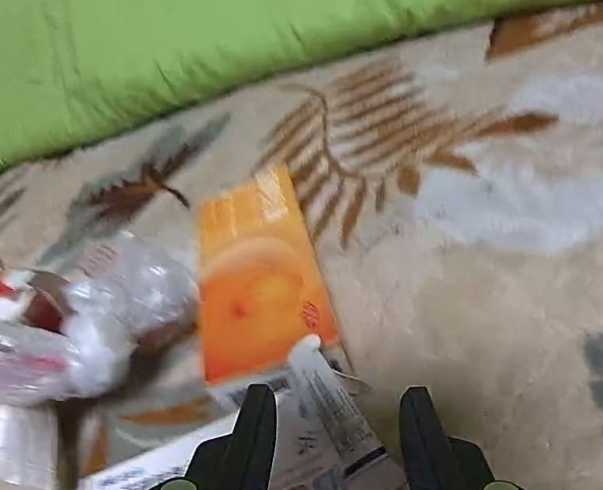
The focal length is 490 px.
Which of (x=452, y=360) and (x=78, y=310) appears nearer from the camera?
(x=452, y=360)

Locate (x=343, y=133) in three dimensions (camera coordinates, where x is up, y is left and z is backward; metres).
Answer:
(0.060, -0.022, -0.254)

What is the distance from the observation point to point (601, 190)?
15.7 centimetres

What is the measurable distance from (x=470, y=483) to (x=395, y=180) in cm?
14.6

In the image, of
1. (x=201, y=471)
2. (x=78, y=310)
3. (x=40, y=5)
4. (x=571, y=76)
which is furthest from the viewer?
(x=40, y=5)

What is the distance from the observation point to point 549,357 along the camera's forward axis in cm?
12.7

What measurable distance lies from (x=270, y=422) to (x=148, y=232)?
197mm

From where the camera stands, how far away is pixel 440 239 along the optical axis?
17.2cm

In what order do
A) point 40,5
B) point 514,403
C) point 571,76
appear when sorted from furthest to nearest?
point 40,5, point 571,76, point 514,403

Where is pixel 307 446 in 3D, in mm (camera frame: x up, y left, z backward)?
(-54, -1, -123)

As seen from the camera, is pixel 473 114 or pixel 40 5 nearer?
pixel 473 114

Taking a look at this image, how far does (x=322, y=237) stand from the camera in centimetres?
20.7

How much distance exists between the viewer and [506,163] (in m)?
0.183

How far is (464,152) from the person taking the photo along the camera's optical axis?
19.3cm

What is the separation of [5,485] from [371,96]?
289 millimetres

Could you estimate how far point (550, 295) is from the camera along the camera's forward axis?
140 millimetres

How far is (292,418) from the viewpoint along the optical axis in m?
0.129

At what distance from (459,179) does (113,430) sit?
6.98 inches

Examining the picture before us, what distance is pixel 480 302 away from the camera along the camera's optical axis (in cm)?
15.0

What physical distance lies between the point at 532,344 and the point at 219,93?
0.299 meters

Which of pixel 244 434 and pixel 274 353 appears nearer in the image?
pixel 244 434

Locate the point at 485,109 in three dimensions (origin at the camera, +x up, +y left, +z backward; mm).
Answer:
(64, -85, -211)

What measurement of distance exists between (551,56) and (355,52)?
0.135 metres
